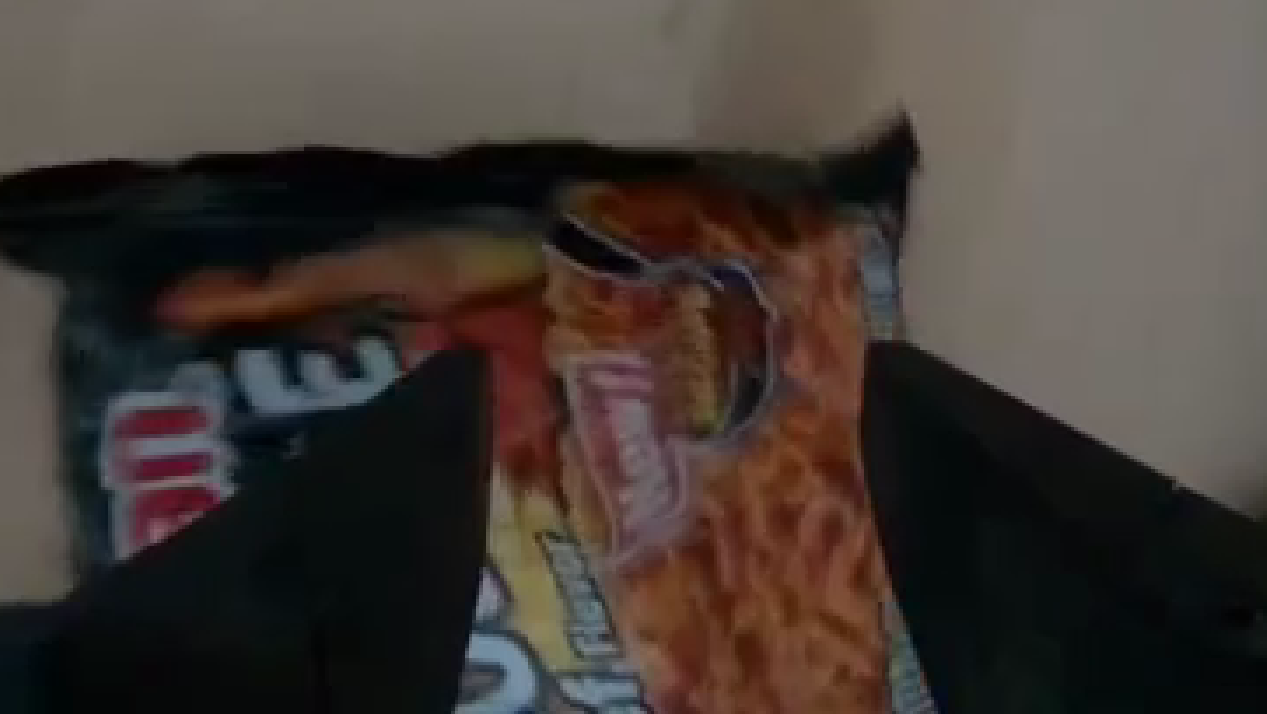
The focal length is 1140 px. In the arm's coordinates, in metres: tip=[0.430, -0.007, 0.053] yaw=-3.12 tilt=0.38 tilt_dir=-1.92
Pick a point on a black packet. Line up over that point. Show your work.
Black packet: at (673, 316)
Going straight down, the gripper lands at: (644, 366)
Error right in the image ≈ 0.004 m
Error up in the image ≈ 0.006 m
Image right, in the arm's axes = (cos(yaw), sin(yaw)) = (cos(-3.12), sin(-3.12)) = (-1.000, -0.022)
Image up, in the arm's axes = (-sin(yaw), cos(yaw)) = (0.022, -1.000)
Move = error right · image right + error up · image up = 0.004 · (-1.000, -0.022) + 0.006 · (0.022, -1.000) = (-0.004, -0.006) m
Target = tip + move = (0.430, -0.007) + (-0.004, -0.006) = (0.426, -0.013) m
Length of the move = √((-0.004)² + (-0.006)²) = 0.007 m
Lined up before moving (within 0.02 m)? 0.007 < 0.02, so yes
